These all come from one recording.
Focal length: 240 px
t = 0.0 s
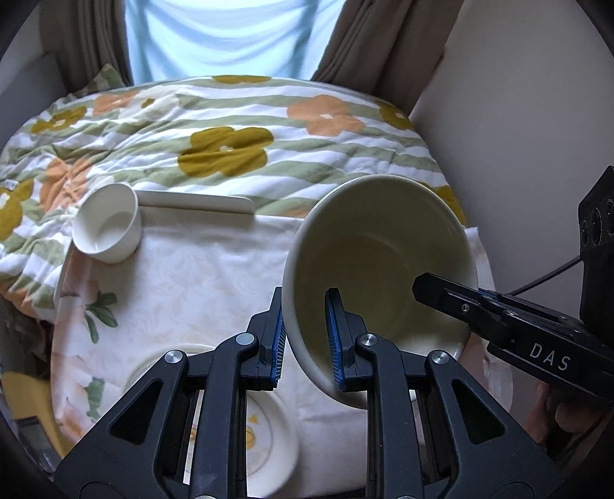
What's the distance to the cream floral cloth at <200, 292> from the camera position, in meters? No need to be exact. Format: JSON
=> {"value_m": 0.29}
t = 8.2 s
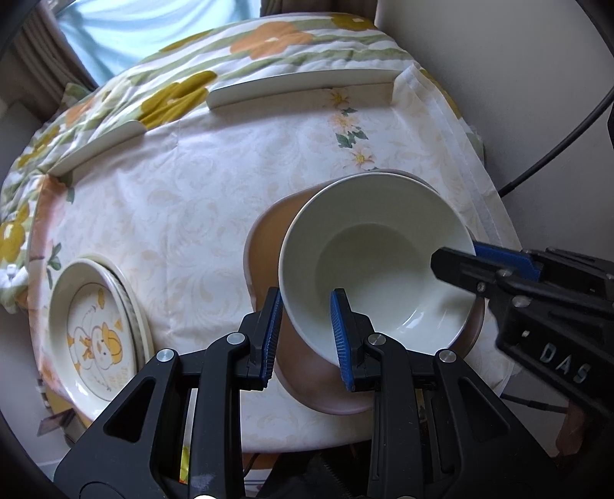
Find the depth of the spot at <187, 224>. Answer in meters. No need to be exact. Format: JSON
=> {"value_m": 0.23}
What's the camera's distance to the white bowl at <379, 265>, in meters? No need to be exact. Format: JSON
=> {"value_m": 0.15}
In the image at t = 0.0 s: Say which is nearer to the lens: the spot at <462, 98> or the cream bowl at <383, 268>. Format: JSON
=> {"value": "cream bowl at <383, 268>"}
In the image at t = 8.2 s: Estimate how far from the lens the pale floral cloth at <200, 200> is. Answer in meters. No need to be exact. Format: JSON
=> {"value_m": 0.24}
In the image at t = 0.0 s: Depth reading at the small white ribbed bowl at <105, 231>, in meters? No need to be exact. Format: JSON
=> {"value_m": 0.28}
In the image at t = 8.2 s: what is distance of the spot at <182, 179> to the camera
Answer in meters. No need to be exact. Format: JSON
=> {"value_m": 0.25}
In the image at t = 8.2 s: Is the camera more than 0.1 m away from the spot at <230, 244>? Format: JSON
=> {"value": true}
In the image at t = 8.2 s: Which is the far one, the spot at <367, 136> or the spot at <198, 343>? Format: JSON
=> {"value": "spot at <367, 136>"}
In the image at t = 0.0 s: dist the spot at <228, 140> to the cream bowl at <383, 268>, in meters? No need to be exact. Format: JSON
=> {"value_m": 0.74}
